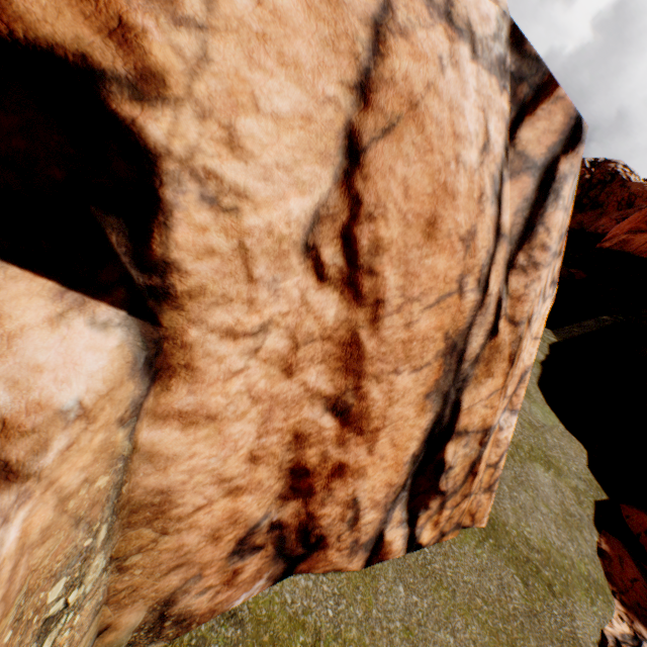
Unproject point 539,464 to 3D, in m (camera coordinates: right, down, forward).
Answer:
(6.33, 4.13, 9.48)

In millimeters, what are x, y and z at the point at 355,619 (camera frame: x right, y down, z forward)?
(464, 4306, 4711)

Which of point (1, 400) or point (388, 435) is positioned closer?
point (1, 400)

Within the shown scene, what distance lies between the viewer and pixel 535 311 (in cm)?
561

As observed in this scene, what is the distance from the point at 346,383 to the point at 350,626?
3.77 m

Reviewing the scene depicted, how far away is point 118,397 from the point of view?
192 centimetres

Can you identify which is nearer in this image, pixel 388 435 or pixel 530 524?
pixel 388 435

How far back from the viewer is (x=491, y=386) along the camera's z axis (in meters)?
5.36

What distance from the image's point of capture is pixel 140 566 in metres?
2.91

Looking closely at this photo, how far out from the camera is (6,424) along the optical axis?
1.49 m

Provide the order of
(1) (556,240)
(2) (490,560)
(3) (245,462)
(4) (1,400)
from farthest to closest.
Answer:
(2) (490,560), (1) (556,240), (3) (245,462), (4) (1,400)

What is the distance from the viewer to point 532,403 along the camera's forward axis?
11.8 meters

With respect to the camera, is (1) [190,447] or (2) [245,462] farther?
(2) [245,462]

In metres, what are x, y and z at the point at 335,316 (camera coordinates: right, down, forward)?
(0.12, -0.07, 3.29)

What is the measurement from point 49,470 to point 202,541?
2.21 metres

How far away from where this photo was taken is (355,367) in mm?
3658

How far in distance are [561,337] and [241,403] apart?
67.4ft

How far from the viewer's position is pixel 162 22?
5.55 ft

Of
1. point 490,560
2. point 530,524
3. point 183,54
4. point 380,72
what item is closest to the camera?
point 183,54

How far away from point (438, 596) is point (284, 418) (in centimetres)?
490

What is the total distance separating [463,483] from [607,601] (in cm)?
506

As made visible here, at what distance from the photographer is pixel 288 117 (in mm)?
2266

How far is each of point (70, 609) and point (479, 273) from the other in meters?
4.97
